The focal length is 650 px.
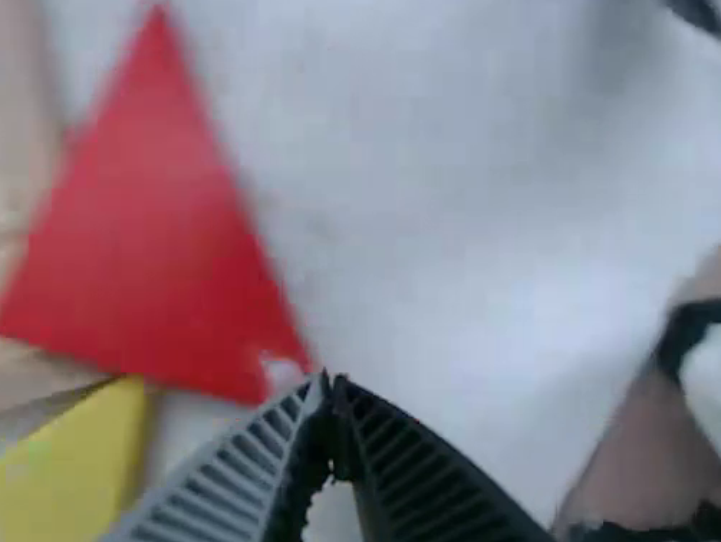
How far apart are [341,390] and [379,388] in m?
0.03

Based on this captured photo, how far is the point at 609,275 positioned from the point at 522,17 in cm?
5.8

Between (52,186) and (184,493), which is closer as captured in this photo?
(184,493)

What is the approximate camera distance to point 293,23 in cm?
14.1

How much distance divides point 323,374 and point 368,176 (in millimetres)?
45

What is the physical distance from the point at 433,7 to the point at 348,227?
0.05 meters

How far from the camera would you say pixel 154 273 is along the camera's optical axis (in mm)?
144

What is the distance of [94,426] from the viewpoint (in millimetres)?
141

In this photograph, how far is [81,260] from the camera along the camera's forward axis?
0.14 m

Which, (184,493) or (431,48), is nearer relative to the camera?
(184,493)

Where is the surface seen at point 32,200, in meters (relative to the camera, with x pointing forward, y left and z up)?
(0.144, 0.072, 0.015)

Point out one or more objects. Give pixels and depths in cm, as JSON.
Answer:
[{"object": "red triangle", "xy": [151, 252], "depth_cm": 14.4}]

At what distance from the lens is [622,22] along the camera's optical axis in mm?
138

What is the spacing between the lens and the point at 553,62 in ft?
0.46

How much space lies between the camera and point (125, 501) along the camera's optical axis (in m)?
0.14

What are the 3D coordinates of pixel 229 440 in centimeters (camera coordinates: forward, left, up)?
(10.2, 2.1, -2.7)

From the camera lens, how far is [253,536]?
86 mm
